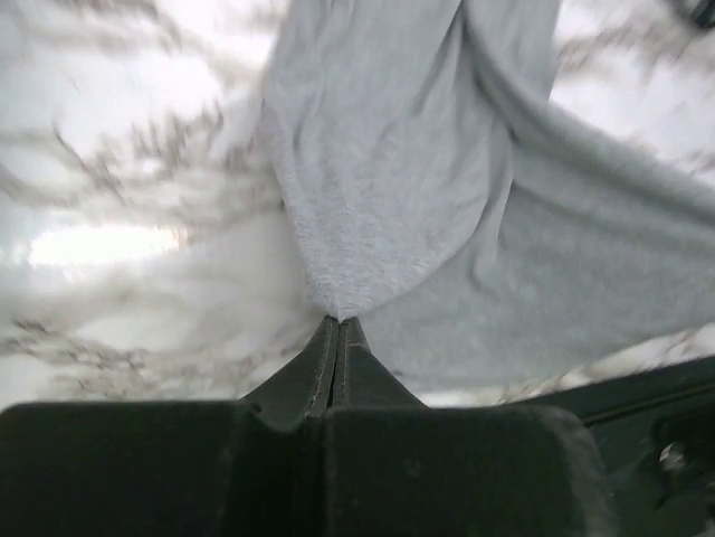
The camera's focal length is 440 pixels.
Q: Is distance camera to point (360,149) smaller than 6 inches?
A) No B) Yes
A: A
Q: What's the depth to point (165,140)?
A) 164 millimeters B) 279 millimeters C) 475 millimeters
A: B
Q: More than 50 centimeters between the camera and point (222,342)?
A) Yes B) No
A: B
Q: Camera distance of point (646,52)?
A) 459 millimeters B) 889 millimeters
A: A
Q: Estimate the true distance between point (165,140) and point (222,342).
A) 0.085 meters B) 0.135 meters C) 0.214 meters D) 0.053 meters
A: B
